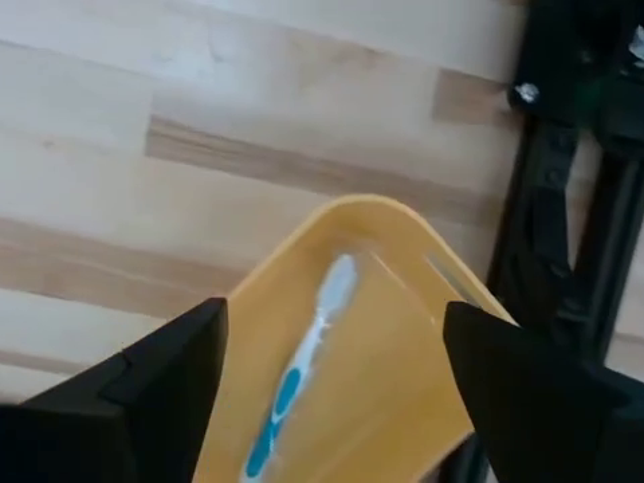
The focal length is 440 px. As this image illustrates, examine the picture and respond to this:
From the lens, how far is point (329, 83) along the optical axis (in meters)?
0.252

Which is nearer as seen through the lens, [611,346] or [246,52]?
[246,52]

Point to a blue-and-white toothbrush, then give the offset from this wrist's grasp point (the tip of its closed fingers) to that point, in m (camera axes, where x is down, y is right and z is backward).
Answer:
[298, 373], offset (0.062, -0.018, -0.156)

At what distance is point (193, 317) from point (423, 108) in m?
0.215

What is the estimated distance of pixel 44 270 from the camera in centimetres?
24.0

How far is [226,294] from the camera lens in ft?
0.838

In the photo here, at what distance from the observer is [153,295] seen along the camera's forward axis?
250 mm

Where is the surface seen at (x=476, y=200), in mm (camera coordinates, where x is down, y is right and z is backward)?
(-25, 95, -272)

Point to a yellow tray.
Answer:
[396, 242]

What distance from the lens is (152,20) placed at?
23.4 centimetres

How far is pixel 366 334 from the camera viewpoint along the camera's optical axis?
0.886 ft

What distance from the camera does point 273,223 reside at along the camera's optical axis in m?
0.256

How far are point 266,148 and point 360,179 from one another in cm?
5.8

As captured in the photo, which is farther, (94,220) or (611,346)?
(611,346)

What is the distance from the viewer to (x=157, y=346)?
7.4cm

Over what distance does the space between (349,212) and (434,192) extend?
0.092 metres

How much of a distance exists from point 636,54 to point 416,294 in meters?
0.168

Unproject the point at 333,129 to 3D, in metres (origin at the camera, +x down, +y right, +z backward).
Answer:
(-0.066, 0.006, -0.255)

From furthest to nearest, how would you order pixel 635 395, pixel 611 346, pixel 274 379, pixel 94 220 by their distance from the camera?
pixel 611 346 > pixel 274 379 > pixel 94 220 > pixel 635 395
